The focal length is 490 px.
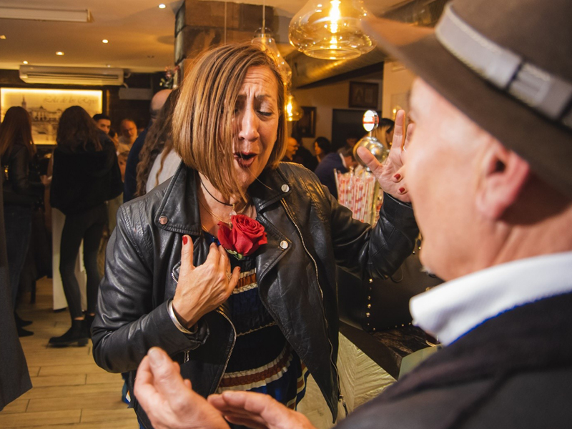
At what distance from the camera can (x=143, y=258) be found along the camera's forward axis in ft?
4.00

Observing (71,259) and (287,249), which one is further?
(71,259)

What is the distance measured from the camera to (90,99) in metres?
12.0

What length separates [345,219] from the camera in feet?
4.91

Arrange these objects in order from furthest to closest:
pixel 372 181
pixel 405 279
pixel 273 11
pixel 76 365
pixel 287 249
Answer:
1. pixel 273 11
2. pixel 76 365
3. pixel 372 181
4. pixel 405 279
5. pixel 287 249

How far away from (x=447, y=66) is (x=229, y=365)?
3.30ft

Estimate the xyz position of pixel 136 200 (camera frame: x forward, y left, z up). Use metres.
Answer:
(1.29, 0.39, 0.04)

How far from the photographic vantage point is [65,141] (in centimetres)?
360

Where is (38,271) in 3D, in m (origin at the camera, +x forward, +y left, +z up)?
(4.74, 2.41, -0.55)

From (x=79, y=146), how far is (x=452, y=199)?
11.7ft

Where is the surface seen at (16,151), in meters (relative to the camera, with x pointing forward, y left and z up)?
(3.53, 1.95, 0.46)

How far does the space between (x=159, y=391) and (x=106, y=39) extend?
27.6 feet

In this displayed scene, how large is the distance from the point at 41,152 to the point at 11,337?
351 inches

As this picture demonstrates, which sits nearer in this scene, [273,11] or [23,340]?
[23,340]

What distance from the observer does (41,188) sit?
366cm

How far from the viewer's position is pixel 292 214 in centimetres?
137

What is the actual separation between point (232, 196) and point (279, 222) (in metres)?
0.15

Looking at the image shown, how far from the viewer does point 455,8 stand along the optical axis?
536mm

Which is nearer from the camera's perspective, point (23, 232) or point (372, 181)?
point (372, 181)

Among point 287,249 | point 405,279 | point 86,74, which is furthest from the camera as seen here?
point 86,74

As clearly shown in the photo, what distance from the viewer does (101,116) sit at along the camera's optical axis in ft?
17.9

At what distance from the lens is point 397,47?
554mm

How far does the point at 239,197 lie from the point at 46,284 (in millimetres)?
5013
